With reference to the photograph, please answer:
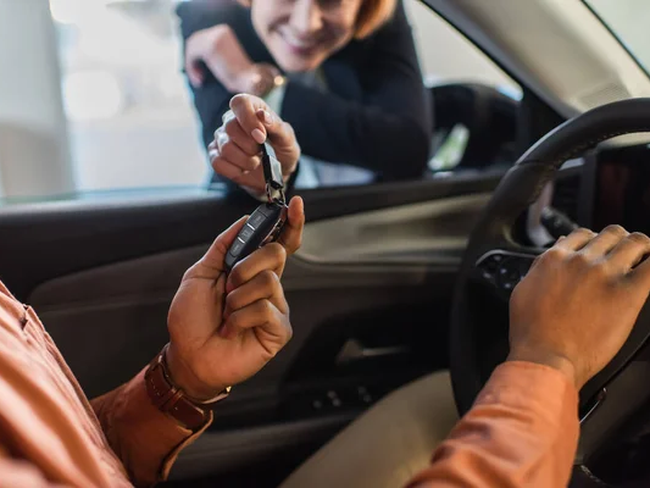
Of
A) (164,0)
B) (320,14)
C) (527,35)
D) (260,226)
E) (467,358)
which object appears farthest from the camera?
(164,0)

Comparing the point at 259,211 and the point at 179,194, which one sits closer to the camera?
the point at 259,211

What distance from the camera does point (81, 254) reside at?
1.22m

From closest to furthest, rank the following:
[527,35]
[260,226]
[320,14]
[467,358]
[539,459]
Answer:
[539,459], [260,226], [467,358], [527,35], [320,14]

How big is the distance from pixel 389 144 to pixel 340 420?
559 mm

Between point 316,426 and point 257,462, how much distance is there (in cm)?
13

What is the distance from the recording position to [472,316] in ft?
3.31

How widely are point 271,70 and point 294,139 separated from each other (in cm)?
39

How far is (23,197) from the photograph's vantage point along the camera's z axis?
1421 mm

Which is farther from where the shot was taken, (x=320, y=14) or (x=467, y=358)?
(x=320, y=14)

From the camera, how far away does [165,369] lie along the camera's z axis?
36.1 inches

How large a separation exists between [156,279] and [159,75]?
37.5 inches

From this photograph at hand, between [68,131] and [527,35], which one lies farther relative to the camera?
[68,131]

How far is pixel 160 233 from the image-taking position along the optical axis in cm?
125

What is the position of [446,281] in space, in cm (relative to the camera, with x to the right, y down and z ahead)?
(25, 8, 143)

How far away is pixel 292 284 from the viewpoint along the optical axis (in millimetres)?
1303

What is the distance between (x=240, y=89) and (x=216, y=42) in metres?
0.13

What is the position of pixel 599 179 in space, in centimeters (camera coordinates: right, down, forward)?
(44, -10, 112)

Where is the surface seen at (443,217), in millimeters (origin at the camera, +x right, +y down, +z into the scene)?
(247, -55, 1449)

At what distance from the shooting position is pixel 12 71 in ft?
5.99

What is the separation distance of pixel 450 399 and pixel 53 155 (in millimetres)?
1318

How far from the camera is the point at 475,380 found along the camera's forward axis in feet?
3.15

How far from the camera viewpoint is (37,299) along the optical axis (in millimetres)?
1208
